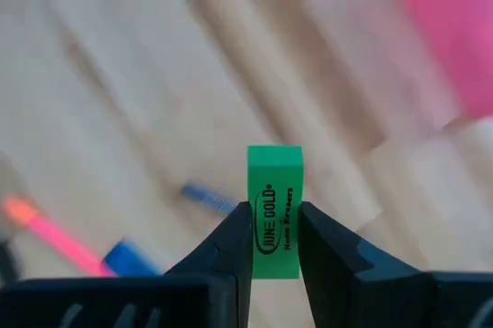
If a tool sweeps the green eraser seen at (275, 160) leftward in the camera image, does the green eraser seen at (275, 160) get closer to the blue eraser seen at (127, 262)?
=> yes
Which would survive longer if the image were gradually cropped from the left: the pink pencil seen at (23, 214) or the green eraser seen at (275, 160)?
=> the green eraser
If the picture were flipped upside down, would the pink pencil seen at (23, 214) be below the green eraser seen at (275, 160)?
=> no
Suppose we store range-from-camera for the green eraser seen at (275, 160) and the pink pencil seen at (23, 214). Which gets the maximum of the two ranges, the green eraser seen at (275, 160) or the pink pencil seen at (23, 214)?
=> the pink pencil
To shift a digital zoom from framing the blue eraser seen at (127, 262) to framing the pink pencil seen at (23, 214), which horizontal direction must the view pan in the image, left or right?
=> left
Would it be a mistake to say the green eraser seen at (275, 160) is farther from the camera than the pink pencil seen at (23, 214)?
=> yes
